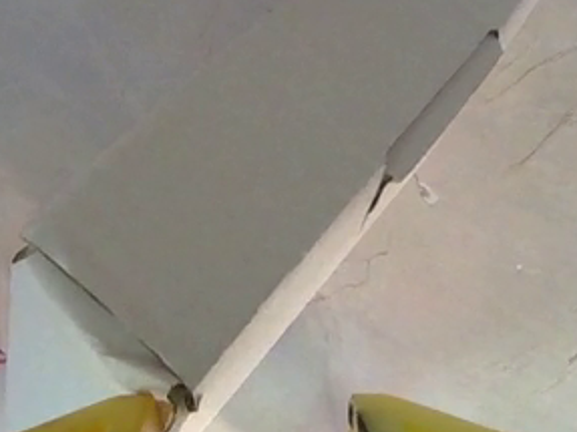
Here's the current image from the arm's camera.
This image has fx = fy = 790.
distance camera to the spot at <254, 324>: 9.6cm
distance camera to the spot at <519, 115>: 20.3cm
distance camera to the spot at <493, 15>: 13.3cm
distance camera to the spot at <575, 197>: 21.2cm
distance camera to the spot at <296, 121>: 10.9cm
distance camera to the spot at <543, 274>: 23.9cm
